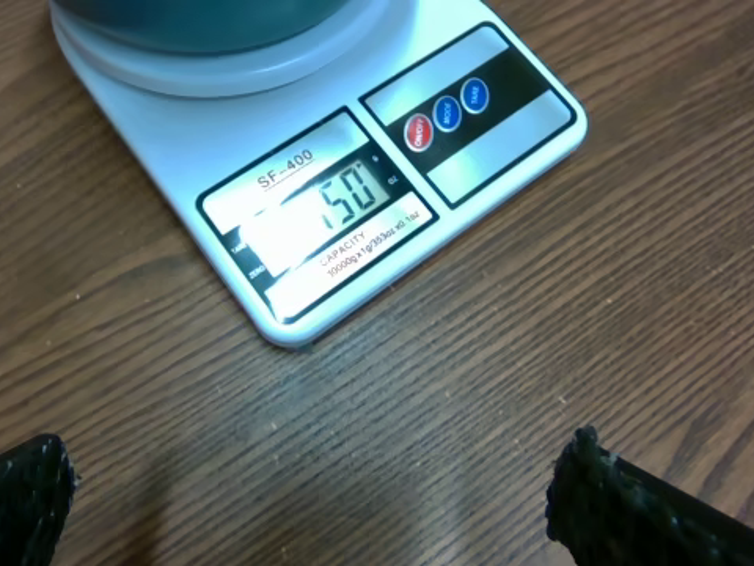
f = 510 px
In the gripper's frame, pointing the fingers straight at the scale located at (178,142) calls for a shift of 2.0 inches left and 1.5 inches up.
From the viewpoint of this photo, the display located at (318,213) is 7.0 inches away.
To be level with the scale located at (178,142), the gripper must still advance 4.7 inches.
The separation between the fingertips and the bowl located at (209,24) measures 5.3 inches.
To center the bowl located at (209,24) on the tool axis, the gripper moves 1.3 inches left and 3.0 inches up.
